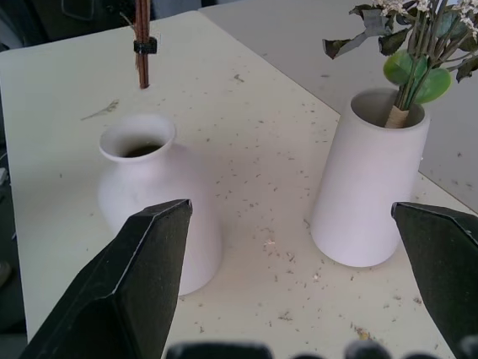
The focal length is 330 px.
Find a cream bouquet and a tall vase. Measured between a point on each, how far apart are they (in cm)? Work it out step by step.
Cream bouquet: pixel (437, 10), depth ≈ 18.5 cm
Tall vase: pixel (369, 178), depth ≈ 23.2 cm
Offset across the image ≈ 9.7 cm
Depth offset = 23.2 - 18.5 = 4.7 cm
Straight-line distance = √(offset across the image² + depth offset²) = √(9.7² + 4.7²) = 10.8 cm
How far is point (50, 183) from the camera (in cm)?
37.4
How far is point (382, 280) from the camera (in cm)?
29.0
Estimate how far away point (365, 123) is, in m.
0.212
